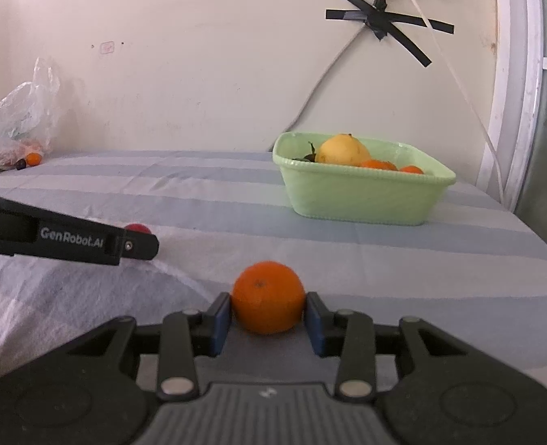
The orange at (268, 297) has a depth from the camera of 126 mm.
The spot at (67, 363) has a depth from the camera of 53 mm.
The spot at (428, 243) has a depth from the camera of 234 mm.
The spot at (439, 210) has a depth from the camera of 298 mm.
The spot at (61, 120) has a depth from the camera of 508 mm.
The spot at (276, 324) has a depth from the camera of 127 mm.
